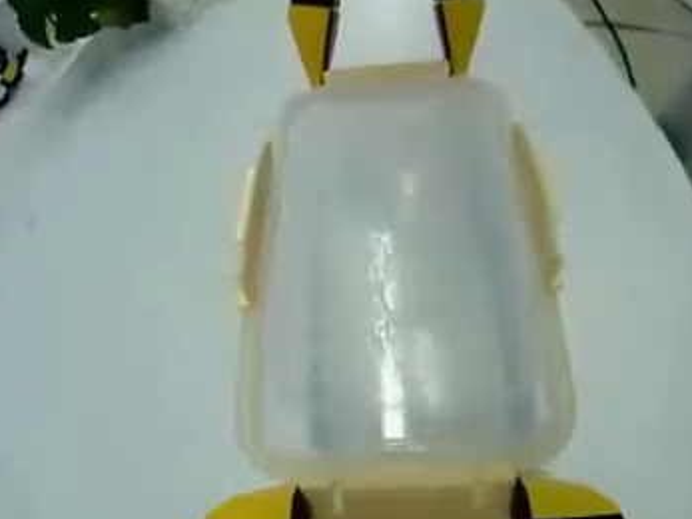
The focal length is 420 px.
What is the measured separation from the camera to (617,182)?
0.246m

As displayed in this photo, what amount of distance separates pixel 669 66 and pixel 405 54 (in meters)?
1.923

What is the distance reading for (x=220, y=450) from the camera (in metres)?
0.212

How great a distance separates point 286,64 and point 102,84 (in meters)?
0.300

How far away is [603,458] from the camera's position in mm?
167

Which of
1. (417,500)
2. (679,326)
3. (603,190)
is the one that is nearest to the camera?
(417,500)

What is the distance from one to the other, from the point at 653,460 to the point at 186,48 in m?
0.600

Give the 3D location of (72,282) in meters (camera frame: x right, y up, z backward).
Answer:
(-0.232, -0.015, -0.302)

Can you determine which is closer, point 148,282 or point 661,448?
point 661,448

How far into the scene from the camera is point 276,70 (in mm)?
381

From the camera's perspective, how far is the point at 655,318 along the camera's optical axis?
0.195 metres

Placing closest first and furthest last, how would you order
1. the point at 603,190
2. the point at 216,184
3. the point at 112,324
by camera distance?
1. the point at 603,190
2. the point at 112,324
3. the point at 216,184

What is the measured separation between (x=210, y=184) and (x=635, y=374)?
1.037 feet

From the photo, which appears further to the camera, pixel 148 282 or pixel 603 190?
pixel 148 282

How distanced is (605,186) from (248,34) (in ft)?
1.348

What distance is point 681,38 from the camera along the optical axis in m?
1.509

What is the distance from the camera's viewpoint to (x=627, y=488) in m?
0.155

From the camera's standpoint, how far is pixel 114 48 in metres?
0.544

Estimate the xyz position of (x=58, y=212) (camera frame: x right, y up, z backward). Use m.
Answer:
(-0.294, 0.051, -0.356)

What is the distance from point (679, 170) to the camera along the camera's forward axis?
0.789 ft

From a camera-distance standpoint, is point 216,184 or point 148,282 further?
point 216,184

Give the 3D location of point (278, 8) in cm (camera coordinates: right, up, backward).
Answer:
(-9.6, 31.5, -46.4)

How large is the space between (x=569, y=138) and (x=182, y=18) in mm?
534
